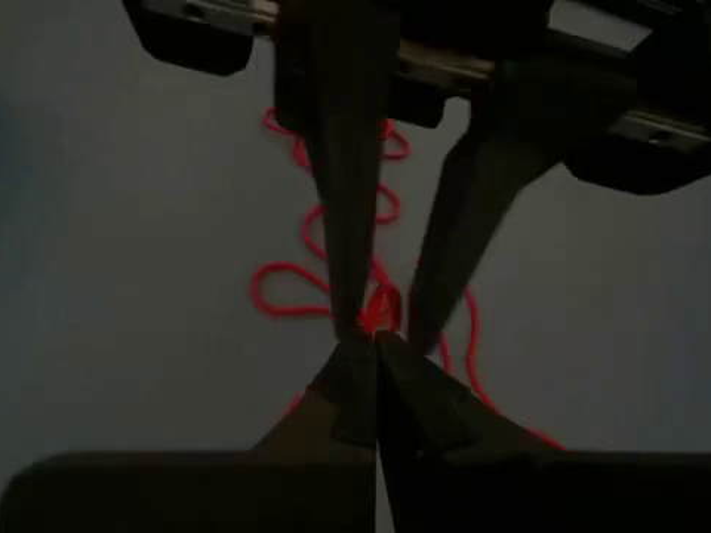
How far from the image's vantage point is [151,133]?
10.87 inches

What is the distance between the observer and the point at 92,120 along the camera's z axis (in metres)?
0.270

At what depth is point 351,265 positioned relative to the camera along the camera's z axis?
0.120 metres

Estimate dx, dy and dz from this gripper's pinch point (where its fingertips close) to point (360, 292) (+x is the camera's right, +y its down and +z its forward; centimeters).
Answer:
(-0.4, -1.4, 1.2)

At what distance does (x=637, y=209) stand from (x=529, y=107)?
293mm

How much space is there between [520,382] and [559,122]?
173 millimetres

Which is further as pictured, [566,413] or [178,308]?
[566,413]

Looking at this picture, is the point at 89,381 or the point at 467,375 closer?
the point at 89,381

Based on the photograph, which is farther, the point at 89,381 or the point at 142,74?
the point at 142,74

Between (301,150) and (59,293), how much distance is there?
0.159 m

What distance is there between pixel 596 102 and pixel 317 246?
6.76 inches

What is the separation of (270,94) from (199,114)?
0.052 metres

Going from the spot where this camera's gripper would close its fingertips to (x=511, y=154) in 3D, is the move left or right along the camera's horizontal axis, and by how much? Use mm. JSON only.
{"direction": "right", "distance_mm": 35}

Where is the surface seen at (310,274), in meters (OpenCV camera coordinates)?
(-0.025, 0.004, 0.256)

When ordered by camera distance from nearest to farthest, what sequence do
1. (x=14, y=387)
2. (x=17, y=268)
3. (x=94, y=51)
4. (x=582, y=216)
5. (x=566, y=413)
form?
(x=14, y=387) → (x=17, y=268) → (x=566, y=413) → (x=94, y=51) → (x=582, y=216)

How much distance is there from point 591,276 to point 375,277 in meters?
0.148

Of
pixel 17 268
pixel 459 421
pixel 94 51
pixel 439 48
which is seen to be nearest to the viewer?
pixel 459 421

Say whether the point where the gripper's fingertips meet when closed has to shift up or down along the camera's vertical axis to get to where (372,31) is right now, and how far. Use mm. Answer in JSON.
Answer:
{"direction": "up", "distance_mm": 75}

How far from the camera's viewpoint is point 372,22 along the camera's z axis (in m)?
0.111

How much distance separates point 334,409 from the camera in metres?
0.068

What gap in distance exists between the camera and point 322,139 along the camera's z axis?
12.0cm

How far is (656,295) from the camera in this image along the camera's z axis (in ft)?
1.053

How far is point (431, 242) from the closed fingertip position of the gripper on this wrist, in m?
0.037

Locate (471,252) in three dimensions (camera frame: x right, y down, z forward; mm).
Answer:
(30, -4, 124)

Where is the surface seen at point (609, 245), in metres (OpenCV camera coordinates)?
(0.172, -0.015, 0.333)

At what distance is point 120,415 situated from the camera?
0.197 m

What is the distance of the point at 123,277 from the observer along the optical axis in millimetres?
228
